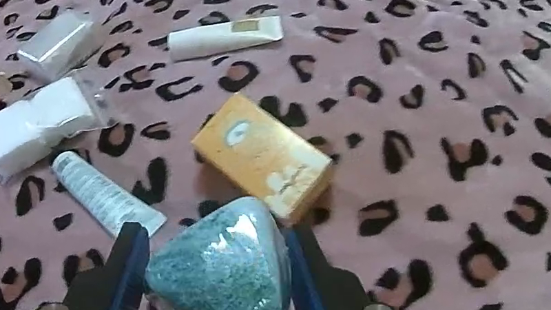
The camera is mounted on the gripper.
Is the orange box at (x=274, y=165) more than 7 centimeters wide from edge to edge? nope
Seen from the camera, does the orange box at (x=274, y=165) appear closer or farther than the white tube at (x=255, y=31)? closer
On the screen, to get to the orange box at (x=274, y=165), which vertical direction does the white tube at (x=255, y=31) need to take? down
